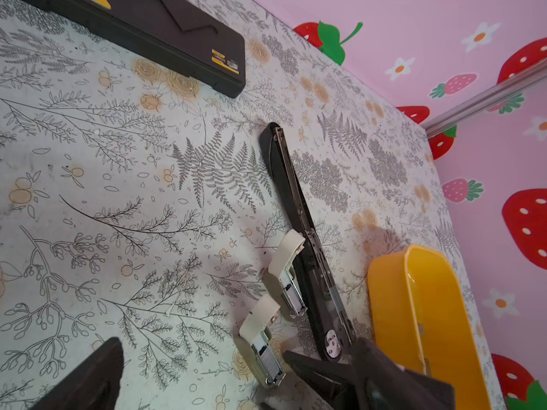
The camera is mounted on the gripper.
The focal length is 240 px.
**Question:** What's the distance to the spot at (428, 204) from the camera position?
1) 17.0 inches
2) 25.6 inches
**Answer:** 2)

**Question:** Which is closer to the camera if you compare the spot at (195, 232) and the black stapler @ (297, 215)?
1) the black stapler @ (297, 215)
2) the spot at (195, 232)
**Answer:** 2)

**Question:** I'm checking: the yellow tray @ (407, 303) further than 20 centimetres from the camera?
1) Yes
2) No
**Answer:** 1)

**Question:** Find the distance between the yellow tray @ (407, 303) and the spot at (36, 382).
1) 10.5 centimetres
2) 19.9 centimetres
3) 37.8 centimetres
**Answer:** 3)

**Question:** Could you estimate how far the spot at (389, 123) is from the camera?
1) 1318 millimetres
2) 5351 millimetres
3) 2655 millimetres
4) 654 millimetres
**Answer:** 4)

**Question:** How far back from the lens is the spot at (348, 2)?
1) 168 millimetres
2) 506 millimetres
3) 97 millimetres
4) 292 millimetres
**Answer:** 2)

